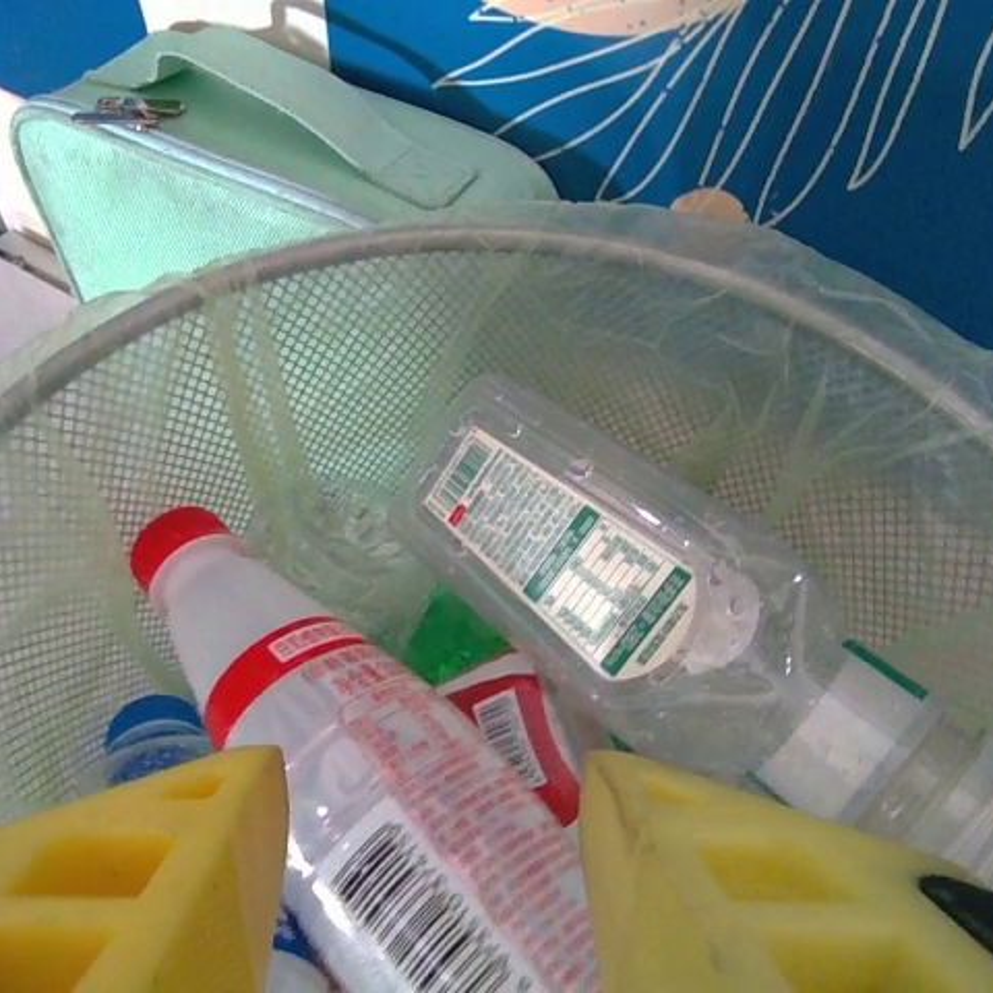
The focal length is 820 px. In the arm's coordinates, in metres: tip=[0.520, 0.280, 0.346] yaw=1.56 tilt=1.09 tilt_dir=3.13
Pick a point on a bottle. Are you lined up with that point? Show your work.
Bottle: pixel (435, 878)
Where the gripper would land if lowered straight down: (428, 890)
Gap right in the picture ≈ 0.001 m
Gap up in the picture ≈ 0.002 m
Picture right, in the arm's axes = (cos(yaw), sin(yaw)) = (cos(1.56), sin(1.56)) = (0.011, 1.000)
Picture up, in the arm's axes = (-sin(yaw), cos(yaw)) = (-1.000, 0.011)
Move = gap right * picture right + gap up * picture up = 0.001 * (0.011, 1.000) + 0.002 * (-1.000, 0.011) = (-0.002, 0.001) m
New position = tip + move = (0.520, 0.280) + (-0.002, 0.001) = (0.518, 0.281) m
Length of the move = sqrt((-0.002)^2 + 0.001^2) = 0.002 m
Lined up (within 0.02 m)? 0.002 < 0.02, so yes
